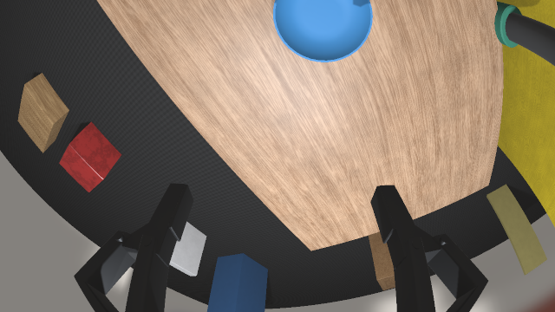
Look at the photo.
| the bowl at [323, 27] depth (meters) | 0.297 |
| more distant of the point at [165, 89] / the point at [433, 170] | point at [433, 170] |
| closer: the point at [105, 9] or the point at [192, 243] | point at [105, 9] |
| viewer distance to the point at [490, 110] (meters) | 0.348 |
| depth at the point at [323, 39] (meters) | 0.309 |
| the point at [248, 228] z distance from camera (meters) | 1.951 |
